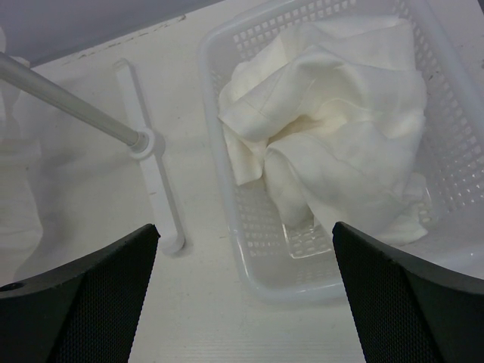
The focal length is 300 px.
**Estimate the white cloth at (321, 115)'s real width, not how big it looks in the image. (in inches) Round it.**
About 8 inches

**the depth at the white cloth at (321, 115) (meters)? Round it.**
About 0.33 meters

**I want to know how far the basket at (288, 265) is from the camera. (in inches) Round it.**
About 14 inches

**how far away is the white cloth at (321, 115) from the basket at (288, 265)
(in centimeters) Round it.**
About 18 centimeters

